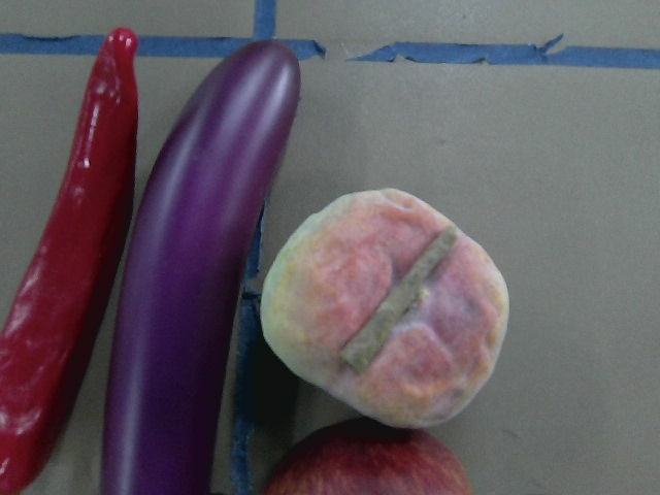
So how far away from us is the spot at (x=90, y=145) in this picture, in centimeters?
18.1 centimeters, roughly.
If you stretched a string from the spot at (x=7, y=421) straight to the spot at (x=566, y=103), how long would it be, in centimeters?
Approximately 25.7 centimeters.
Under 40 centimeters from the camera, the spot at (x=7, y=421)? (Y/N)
Y
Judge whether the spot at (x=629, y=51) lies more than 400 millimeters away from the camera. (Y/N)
N
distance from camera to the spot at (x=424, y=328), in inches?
Somewhere near 5.4 inches.
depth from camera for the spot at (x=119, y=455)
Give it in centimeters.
It's about 16.3 centimeters away.
